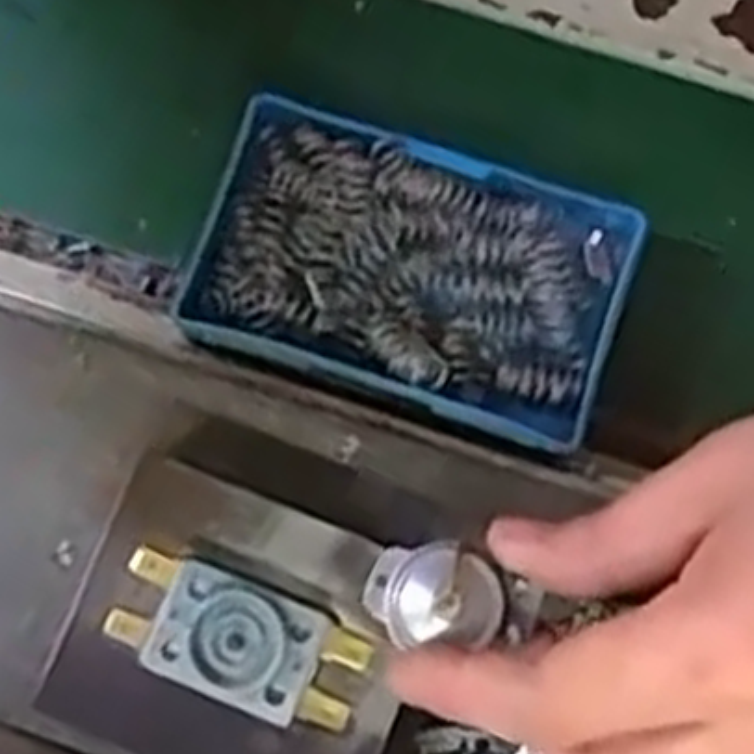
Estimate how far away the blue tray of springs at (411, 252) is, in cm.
40.0
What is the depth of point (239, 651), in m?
0.331
